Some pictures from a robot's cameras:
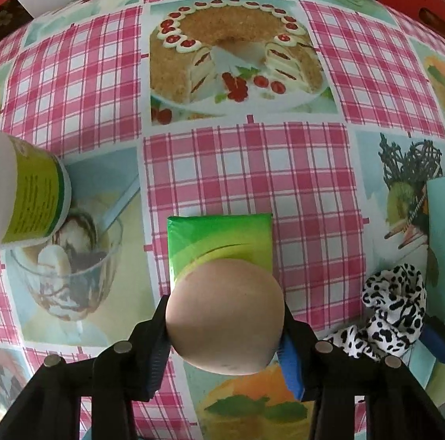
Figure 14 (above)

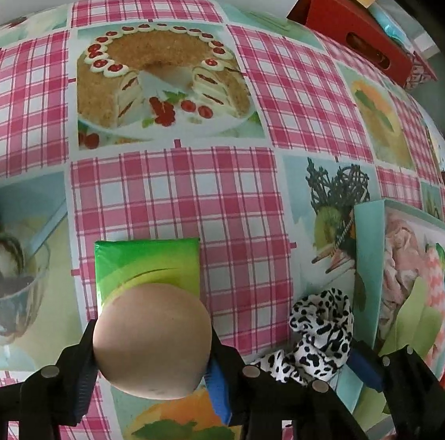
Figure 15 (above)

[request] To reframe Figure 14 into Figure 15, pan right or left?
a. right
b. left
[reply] a.
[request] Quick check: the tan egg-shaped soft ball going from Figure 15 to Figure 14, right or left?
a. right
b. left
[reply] a.
